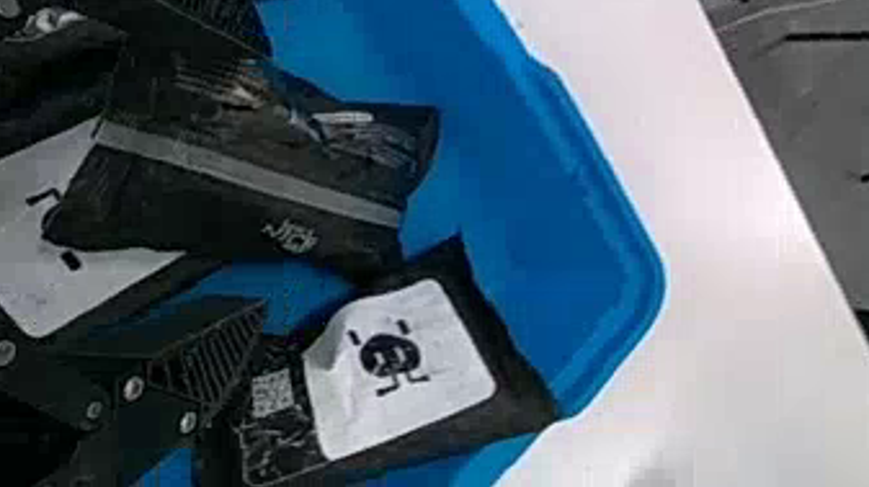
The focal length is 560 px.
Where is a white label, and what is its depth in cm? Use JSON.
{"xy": [395, 369], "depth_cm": 20.5}
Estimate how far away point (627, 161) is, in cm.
34.1
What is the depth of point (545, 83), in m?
0.224
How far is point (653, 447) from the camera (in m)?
0.343
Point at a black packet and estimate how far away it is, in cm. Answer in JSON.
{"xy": [241, 168], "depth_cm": 18.3}
